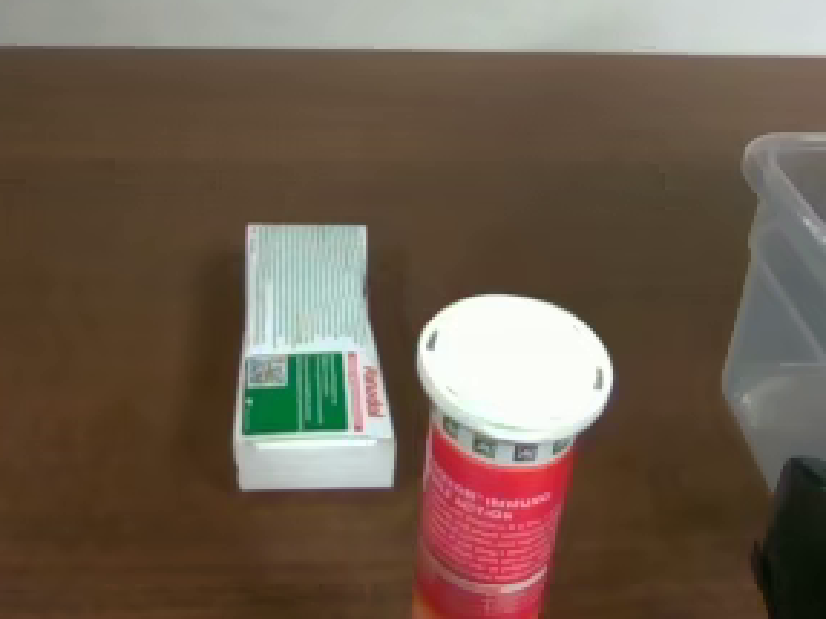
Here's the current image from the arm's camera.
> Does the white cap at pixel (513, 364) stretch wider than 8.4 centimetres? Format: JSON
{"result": false}
